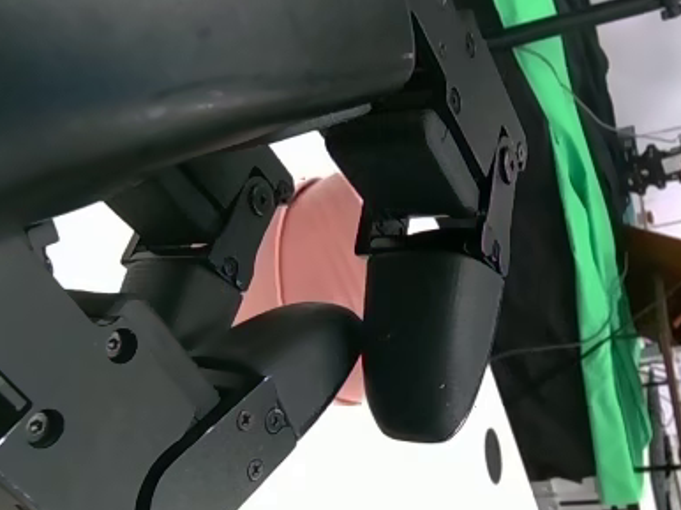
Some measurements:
Along the camera's viewing axis, pixel (23, 387) is 78 mm out.
Along the camera's viewing axis, pixel (613, 288) is 1072 mm out.
Along the camera's viewing axis, pixel (34, 184) is 66 mm out.
Along the camera's viewing axis, pixel (283, 76) is 82 mm out.
Along the camera's viewing axis, pixel (108, 53) is 65 mm out.
Along the camera's viewing axis, pixel (401, 472) is 512 mm out.
